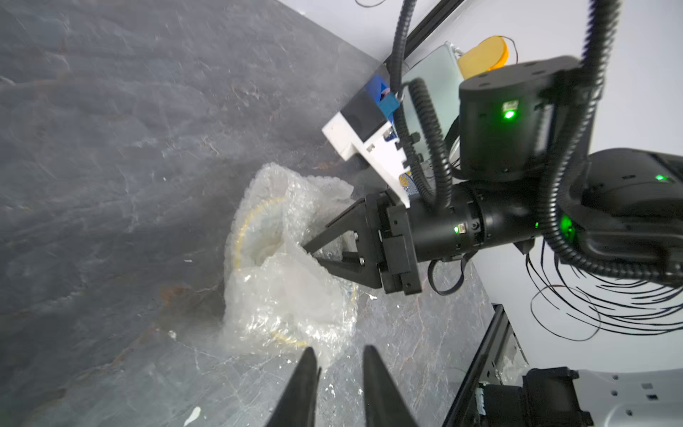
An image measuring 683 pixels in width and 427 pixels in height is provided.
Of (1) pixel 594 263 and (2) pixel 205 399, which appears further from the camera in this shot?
(2) pixel 205 399

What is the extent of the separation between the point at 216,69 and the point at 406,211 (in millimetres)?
277

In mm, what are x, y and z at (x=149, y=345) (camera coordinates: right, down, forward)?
(-133, 86, 167)

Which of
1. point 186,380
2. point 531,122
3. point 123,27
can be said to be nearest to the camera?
point 531,122

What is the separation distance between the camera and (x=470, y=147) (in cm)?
17.4

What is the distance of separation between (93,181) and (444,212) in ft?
0.87

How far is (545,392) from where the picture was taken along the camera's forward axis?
1.087 ft

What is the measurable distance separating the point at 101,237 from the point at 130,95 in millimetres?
126

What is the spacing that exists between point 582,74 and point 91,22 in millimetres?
372

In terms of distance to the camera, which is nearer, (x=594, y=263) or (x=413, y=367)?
(x=594, y=263)

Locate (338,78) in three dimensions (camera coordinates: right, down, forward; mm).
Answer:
(-1, -258, 482)

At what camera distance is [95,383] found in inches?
5.72

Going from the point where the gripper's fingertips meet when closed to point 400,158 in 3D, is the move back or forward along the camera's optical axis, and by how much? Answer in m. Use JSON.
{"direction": "forward", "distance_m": 0.087}

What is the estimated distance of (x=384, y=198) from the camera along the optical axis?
194 mm

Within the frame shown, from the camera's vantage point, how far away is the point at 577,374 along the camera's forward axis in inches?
12.36

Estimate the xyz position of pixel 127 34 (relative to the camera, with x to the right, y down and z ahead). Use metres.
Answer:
(-0.206, -0.165, 0.232)

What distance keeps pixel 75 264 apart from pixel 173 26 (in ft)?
0.84

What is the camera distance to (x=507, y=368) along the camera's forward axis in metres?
0.49

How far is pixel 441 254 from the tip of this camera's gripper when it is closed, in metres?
0.13

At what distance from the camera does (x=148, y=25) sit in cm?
25.0

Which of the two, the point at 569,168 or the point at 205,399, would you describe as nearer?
the point at 569,168

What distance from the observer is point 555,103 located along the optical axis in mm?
140

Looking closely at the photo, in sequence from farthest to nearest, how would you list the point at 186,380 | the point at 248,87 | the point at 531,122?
the point at 248,87 > the point at 186,380 > the point at 531,122

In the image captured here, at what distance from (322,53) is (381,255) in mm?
445

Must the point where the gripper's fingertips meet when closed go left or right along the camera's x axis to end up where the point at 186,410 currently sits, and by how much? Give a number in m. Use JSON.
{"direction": "left", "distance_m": 0.107}

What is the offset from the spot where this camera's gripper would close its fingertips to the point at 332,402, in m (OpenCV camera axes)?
(-0.006, 0.123, 0.141)

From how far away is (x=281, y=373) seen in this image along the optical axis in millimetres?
216
